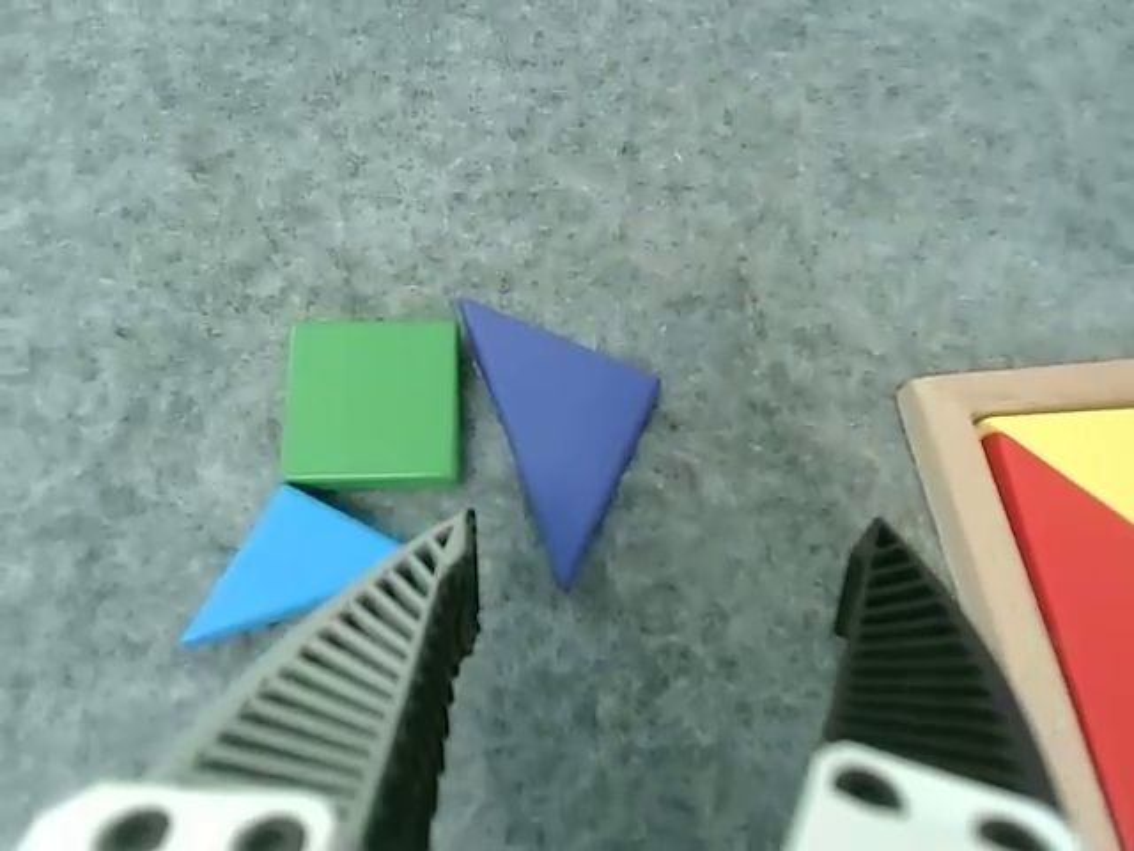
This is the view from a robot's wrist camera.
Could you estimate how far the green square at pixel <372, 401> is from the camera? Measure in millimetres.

From the viewpoint of this photo, the green square at pixel <372, 401> is 161 mm away.

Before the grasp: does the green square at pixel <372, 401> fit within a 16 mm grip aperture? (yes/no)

no

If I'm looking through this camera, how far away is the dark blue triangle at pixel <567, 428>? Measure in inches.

Relative to the camera, the dark blue triangle at pixel <567, 428> sits at a depth of 6.4 in.

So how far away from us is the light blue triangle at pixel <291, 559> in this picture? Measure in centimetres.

Measured from the camera, the light blue triangle at pixel <291, 559> is 14.8 cm away.

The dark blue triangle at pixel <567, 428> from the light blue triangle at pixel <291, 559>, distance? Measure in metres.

The actual distance between the dark blue triangle at pixel <567, 428> and the light blue triangle at pixel <291, 559> is close to 0.059 m.

